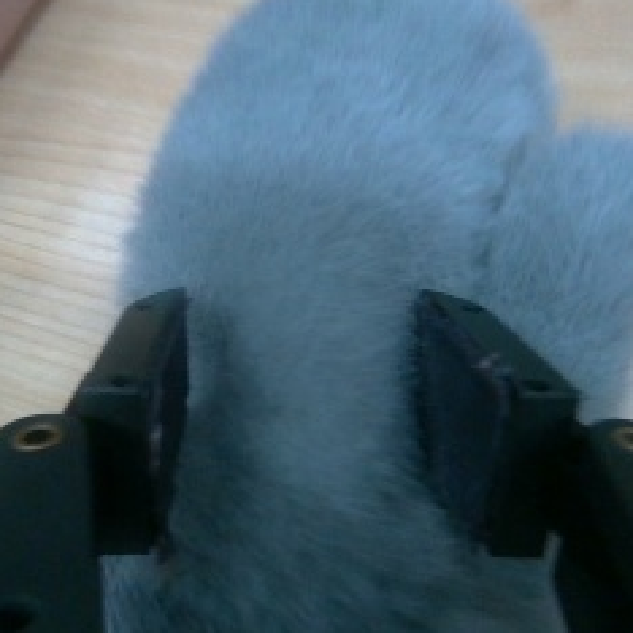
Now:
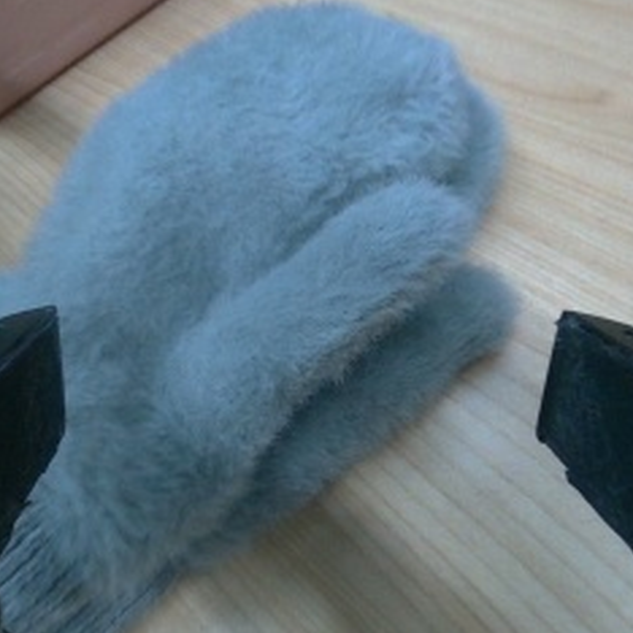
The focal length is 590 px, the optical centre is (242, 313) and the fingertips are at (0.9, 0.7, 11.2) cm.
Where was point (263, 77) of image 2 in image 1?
[343, 72]
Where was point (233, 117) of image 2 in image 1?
[347, 132]
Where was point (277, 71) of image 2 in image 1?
[353, 61]
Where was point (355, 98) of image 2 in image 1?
[456, 66]
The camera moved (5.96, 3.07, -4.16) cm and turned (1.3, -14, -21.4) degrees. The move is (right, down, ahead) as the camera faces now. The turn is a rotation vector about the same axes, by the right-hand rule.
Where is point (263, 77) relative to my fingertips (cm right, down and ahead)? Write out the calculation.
Same point in image 1: (343, 72)
Lens distortion: small
Without the rotation = (343, 72) rotated by (-1.3, 14, 21.4) degrees = (585, 151)
Parallax in x = 585 - 263 = 322 px
Pixels from centre = 585 - 242 = 343 px
Depth = (focal length · move right - pixels from centre · move ahead) / parallax = (590 · 5.96 - 343 · (-4.16)) / 322 = (3516.4 - (-1426.88)) / 322 = 4943.28 / 322 = 15.4 cm
Right of the camera = (x - centre x) · depth / focal length = (263 - 242) · 15.4 / 590 = 0.5 cm
Down from the camera = (y - centre y) · depth / focal length = (77 - 313) · 15.4 / 590 = -6.2 cm
From the fingertips = (right, down, depth) - fingertips = (0.5, -6.2, 15.4) - (0.9, 0.7, 11.2) = (-0.4, -6.9, 4.2) cm
If I closed now, would that point be between the fingertips? no
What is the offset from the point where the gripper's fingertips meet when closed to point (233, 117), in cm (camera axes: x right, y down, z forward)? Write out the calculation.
Same point in image 1: (347, 132)
Lens distortion: small
Without the rotation = (347, 132) rotated by (-1.3, 14, 21.4) degrees = (565, 214)
Parallax in x = 565 - 233 = 332 px
Pixels from centre = 565 - 242 = 323 px
Depth = (focal length · move right - pixels from centre · move ahead) / parallax = (590 · 5.96 - 323 · (-4.16)) / 332 = (3516.4 - (-1343.68)) / 332 = 4860.08 / 332 = 14.6 cm
Right of the camera = (x - centre x) · depth / focal length = (233 - 242) · 14.6 / 590 = -0.2 cm
Down from the camera = (y - centre y) · depth / focal length = (117 - 313) · 14.6 / 590 = -4.9 cm
From the fingertips = (right, down, depth) - fingertips = (-0.2, -4.9, 14.6) - (0.9, 0.7, 11.2) = (-1.1, -5.6, 3.4) cm
If I closed now, would that point be between the fingertips? no
